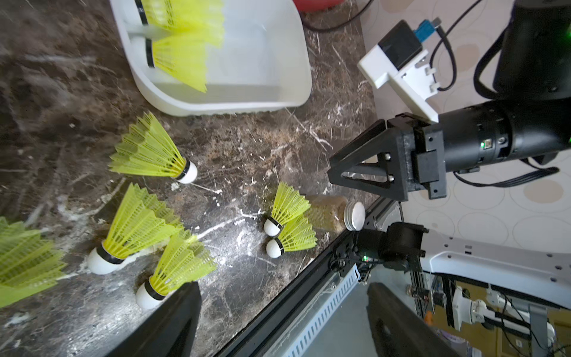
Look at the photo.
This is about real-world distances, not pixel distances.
The vector from the point at (x=321, y=90) to the point at (x=311, y=301) has a length of 417mm.
The vector from the point at (x=421, y=159) to the point at (x=412, y=213) has a length of 645mm.
The vector from the point at (x=95, y=117) to the point at (x=99, y=125) has a length of 8mm.
